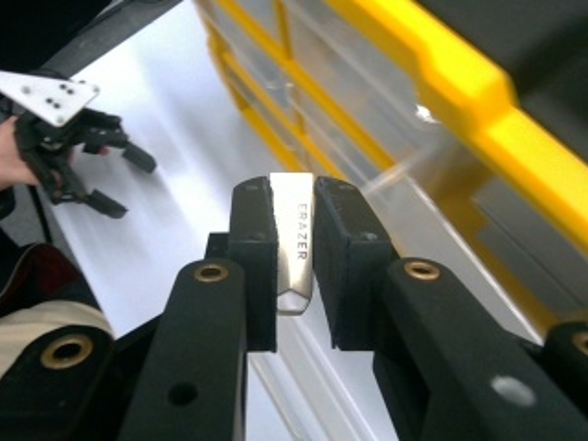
Question: Find the small flat white eraser. Give the pixel, then the depth in centimetres.
Answer: (x=293, y=243), 10 cm

Question: Report the point-to-point distance between the spot at (x=361, y=111) and the spot at (x=566, y=155). Measure in centimetres. Digits only.
Answer: 11

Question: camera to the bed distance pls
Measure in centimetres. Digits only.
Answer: no bed in this image

